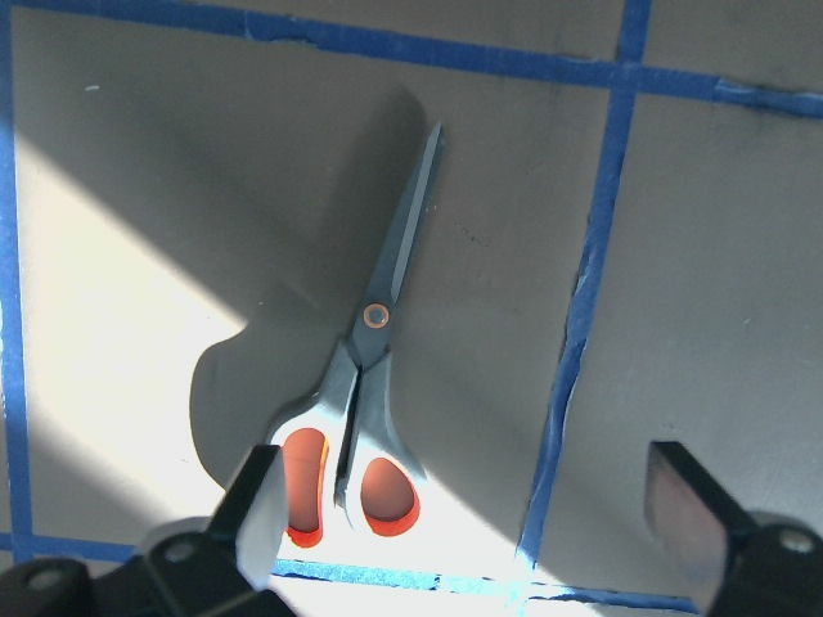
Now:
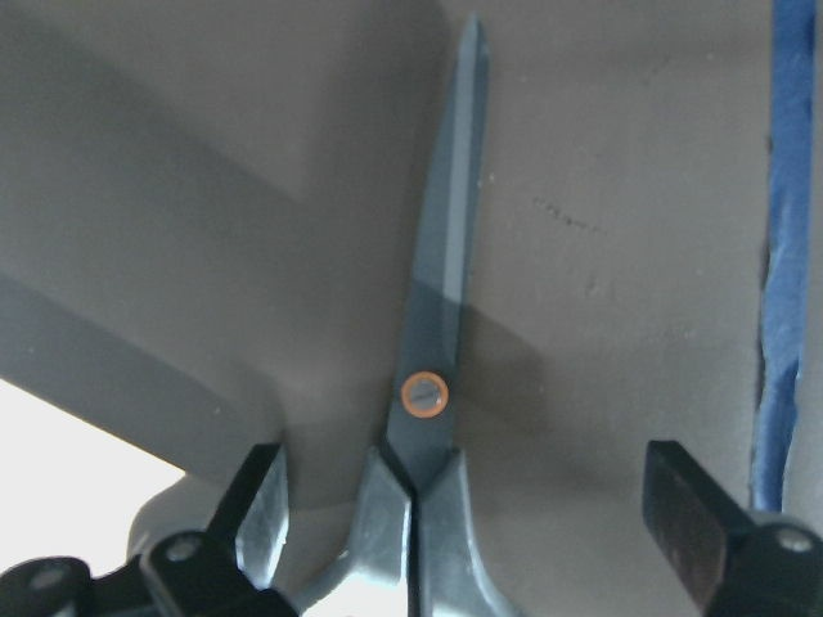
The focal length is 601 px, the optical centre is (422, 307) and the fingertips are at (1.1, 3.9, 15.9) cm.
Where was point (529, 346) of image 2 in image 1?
[439, 301]
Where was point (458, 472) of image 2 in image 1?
[386, 361]
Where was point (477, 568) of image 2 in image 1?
[387, 415]
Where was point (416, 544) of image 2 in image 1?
[356, 395]
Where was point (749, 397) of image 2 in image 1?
[555, 354]
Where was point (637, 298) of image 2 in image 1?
[502, 287]
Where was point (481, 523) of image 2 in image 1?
[394, 395]
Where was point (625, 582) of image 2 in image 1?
[469, 445]
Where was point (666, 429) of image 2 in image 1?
[507, 362]
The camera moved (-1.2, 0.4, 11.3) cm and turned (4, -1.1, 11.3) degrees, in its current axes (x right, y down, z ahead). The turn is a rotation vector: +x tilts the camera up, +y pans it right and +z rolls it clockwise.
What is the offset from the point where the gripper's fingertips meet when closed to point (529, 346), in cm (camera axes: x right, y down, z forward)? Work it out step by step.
Match in image 1: (439, 301)
Lens distortion: small
Corrected for the turn = (439, 301) rotated by (-4, 1.1, -11.3) degrees = (453, 338)
Parallax in x = 453 − 529 = -76 px
Pixels from centre = 453 − 422 = 31 px
Depth = (focal length × move right − pixels from centre × move ahead) / parallax = (601 × (-1.2) − 31 × 11.3) / (-76) = (-721.2 − 350.3) / (-76) = -1071.5 / (-76) = 14.1 cm
Right of the camera = (x − centre x) × depth / focal length = (529 − 422) × 14.1 / 601 = 2.5 cm
Down from the camera = (y − centre y) × depth / focal length = (346 − 307) × 14.1 / 601 = 0.9 cm
From the fingertips = (right, down, depth) − fingertips = (2.5, 0.9, 14.1) − (1.1, 3.9, 15.9) = (1.4, -3.0, -1.8) cm
If I closed now, would that point be between the fingertips? no
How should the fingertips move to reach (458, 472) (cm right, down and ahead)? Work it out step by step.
Match in image 1: (386, 361)
Lens distortion: small
Corrected for the turn = (386, 361) rotated by (-4, 1.1, -11.3) degrees = (413, 408)
Parallax in y = 408 − 472 = -64 px
Pixels from centre = 408 − 307 = 101 px
Depth = (focal length × move down − pixels from centre × move ahead) / parallax = (601 × 0.4 − 101 × 11.3) / (-64) = (240.4 − 1141.3) / (-64) = -900.9 / (-64) = 14.1 cm
Right of the camera = (x − centre x) × depth / focal length = (458 − 422) × 14.1 / 601 = 0.8 cm
Down from the camera = (y − centre y) × depth / focal length = (472 − 307) × 14.1 / 601 = 3.9 cm
From the fingertips = (right, down, depth) − fingertips = (0.8, 3.9, 14.1) − (1.1, 3.9, 15.9) = (-0.3, 0.0, -1.8) cm
If I closed now, would that point be between the fingertips? yes
